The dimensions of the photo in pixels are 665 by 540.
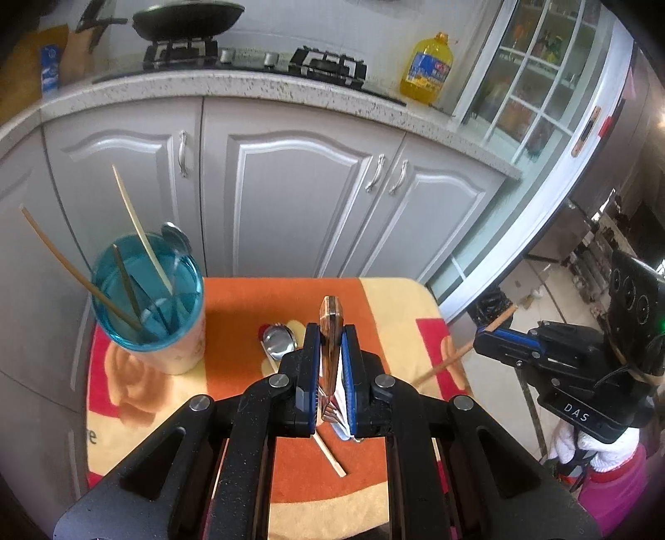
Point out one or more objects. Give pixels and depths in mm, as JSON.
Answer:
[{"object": "wooden-handled fork", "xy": [330, 332], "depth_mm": 111}, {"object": "cloth-covered bench", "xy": [374, 299], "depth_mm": 436}, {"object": "metal spoon", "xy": [279, 341], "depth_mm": 325}, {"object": "blue-rimmed cup", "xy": [148, 299], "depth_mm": 233}]

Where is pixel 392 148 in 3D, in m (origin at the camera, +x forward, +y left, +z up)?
(0.542, -0.151, 0.293)

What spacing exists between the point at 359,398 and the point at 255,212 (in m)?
0.605

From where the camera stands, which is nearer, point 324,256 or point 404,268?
point 324,256

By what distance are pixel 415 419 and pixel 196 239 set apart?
0.702 meters

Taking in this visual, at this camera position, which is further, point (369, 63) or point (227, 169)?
point (369, 63)

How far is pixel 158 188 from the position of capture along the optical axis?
0.480 m

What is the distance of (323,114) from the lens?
1.471 ft

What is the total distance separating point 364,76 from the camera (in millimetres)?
629

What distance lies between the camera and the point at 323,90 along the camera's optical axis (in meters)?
0.390

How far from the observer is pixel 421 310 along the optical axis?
0.452 m

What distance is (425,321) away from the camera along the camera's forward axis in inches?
17.29

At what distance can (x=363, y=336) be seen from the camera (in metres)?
0.383

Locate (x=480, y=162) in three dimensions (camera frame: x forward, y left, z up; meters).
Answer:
(0.605, -0.444, 0.322)

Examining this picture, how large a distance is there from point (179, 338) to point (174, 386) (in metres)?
0.120

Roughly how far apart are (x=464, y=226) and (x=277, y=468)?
2.986 ft

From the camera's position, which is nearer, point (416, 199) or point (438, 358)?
point (438, 358)

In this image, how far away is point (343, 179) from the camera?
1.948 feet
